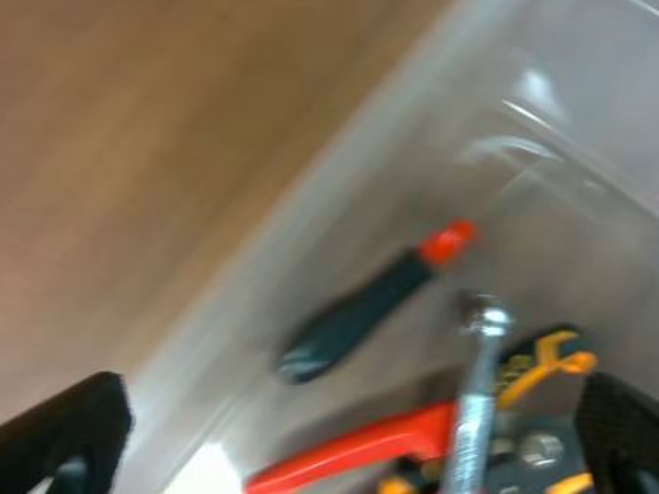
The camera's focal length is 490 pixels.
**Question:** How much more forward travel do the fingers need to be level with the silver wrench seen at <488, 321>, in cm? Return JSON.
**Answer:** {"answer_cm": 9.0}

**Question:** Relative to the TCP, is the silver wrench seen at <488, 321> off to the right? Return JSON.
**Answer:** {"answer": true}

